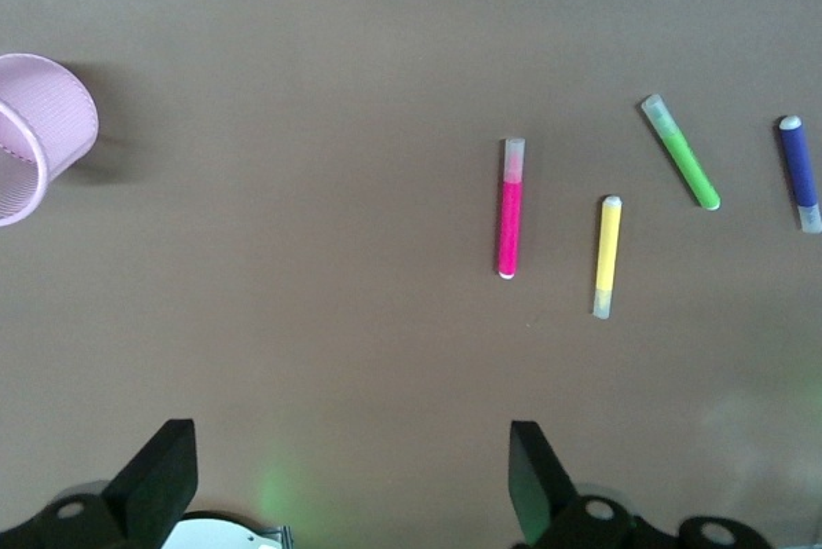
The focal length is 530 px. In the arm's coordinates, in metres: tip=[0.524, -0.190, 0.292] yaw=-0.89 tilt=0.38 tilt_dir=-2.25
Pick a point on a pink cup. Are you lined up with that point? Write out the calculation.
Pink cup: at (19, 119)
Going straight down, the gripper lands at: (339, 165)
Gap right in the picture: about -0.177 m
Gap up in the picture: about 0.067 m
Picture right, in the arm's axes = (cos(yaw), sin(yaw)) = (cos(-0.89), sin(-0.89)) = (0.629, -0.777)
Picture up, in the arm's axes = (-sin(yaw), cos(yaw)) = (0.777, 0.629)
Move = gap right * picture right + gap up * picture up = -0.177 * (0.629, -0.777) + 0.067 * (0.777, 0.629) = (-0.059, 0.180) m
New position = tip + move = (0.524, -0.190) + (-0.059, 0.180) = (0.465, -0.010) m
Length of the move = sqrt((-0.059)^2 + 0.180^2) = 0.189 m
Lined up (within 0.02 m)? 0.189 >= 0.02, so no
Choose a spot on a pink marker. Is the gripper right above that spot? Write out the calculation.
Pink marker: at (514, 146)
Going straight down, the gripper lands at: (339, 165)
Gap right in the picture: about 0.144 m
Gap up in the picture: about 0.009 m
Picture right, in the arm's axes = (cos(yaw), sin(yaw)) = (cos(-0.89), sin(-0.89)) = (0.629, -0.777)
Picture up, in the arm's axes = (-sin(yaw), cos(yaw)) = (0.777, 0.629)
Move = gap right * picture right + gap up * picture up = 0.144 * (0.629, -0.777) + 0.009 * (0.777, 0.629) = (0.098, -0.106) m
New position = tip + move = (0.524, -0.190) + (0.098, -0.106) = (0.622, -0.296) m
Length of the move = sqrt(0.098^2 + (-0.106)^2) = 0.144 m
Lined up (within 0.02 m)? 0.144 >= 0.02, so no
